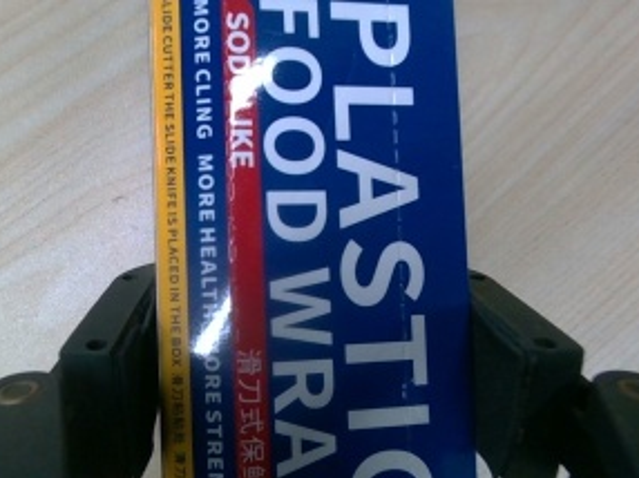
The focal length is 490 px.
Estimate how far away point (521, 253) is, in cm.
13.8
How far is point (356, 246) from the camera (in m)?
0.068
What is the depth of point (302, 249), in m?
0.068
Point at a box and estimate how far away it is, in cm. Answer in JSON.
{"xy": [313, 298], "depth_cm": 6.7}
